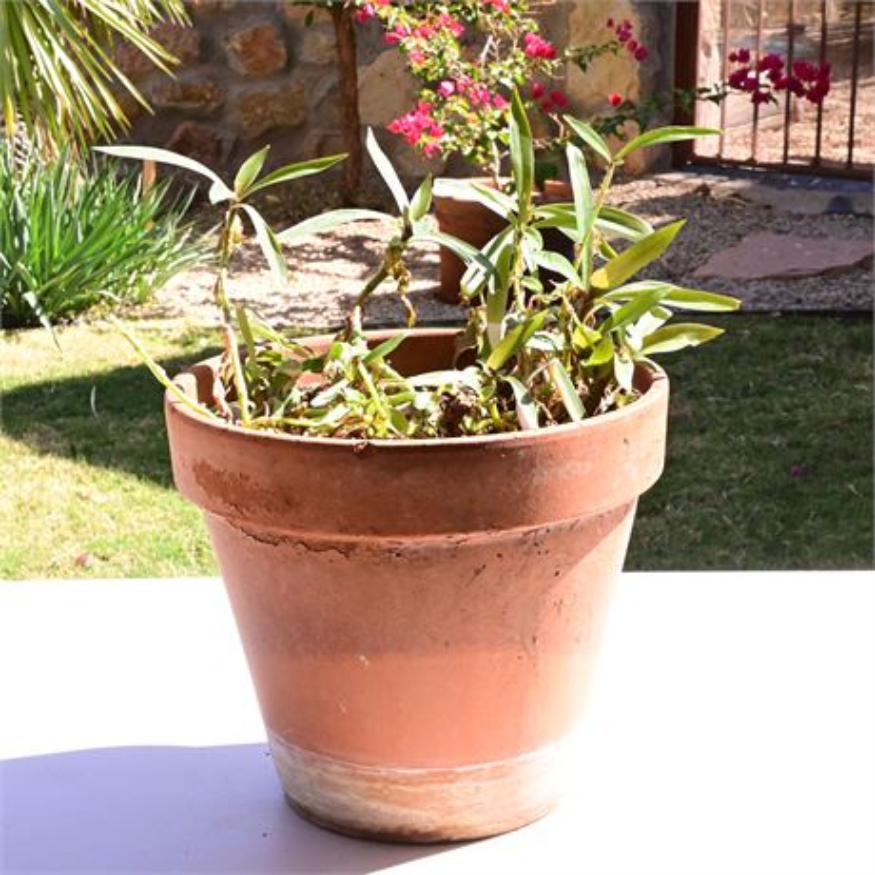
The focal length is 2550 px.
deeper object, point (807,643) vs the terracotta pot @ (421,602)	point (807,643)
true distance the plant stem @ (229,312) to the pot base @ (421,794)	0.32 m
the green leaf @ (175,162) z-depth	1.53 m
farther object (the pot rim @ (423,442) | point (712,687))	point (712,687)
